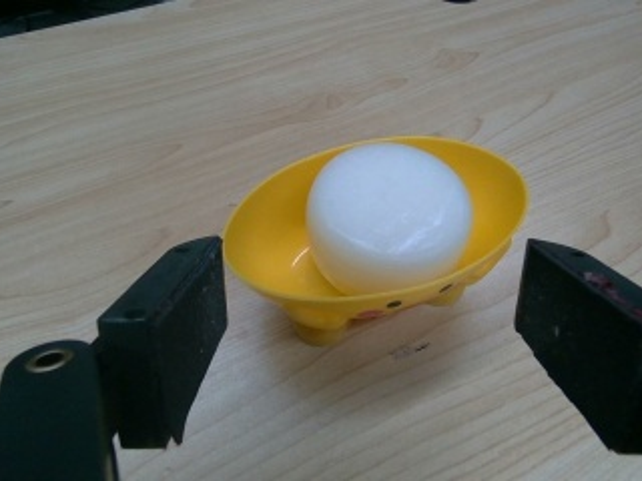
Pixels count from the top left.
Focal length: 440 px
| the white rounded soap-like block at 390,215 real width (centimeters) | 6.3 |
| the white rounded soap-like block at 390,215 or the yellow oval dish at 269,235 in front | white rounded soap-like block |
